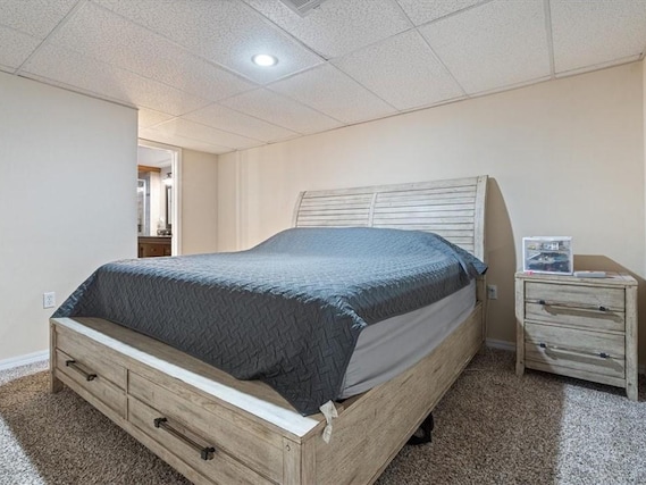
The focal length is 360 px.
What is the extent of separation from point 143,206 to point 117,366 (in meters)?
5.47

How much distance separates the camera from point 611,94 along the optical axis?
247 centimetres

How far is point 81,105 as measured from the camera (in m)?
2.86

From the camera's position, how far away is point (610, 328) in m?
2.07

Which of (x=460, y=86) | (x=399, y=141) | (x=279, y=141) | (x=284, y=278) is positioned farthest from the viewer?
(x=279, y=141)

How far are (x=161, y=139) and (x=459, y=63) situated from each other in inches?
129

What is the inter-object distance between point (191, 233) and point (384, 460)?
13.1 feet

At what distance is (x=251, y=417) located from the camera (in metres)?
1.05

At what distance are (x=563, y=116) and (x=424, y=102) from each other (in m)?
1.00

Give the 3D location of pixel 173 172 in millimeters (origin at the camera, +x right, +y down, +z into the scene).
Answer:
(-1914, -898, 4566)

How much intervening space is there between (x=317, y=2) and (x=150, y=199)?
5547mm

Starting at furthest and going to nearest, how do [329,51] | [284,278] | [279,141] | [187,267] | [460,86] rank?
[279,141]
[460,86]
[329,51]
[187,267]
[284,278]

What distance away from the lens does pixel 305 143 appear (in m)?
4.03

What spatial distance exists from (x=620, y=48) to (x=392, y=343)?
2.32 m

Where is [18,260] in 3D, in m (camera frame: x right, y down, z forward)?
(-2.19, 0.13, 2.55)

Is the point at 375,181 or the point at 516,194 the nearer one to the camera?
the point at 516,194

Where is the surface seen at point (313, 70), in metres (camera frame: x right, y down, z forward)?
(-0.06, -1.17, 2.47)

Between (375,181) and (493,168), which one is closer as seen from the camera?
(493,168)

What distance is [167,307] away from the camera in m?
1.60

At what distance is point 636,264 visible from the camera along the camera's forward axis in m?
2.41

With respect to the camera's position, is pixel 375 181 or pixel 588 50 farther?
pixel 375 181

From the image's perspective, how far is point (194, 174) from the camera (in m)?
4.73

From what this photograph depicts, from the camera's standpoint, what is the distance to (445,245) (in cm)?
261
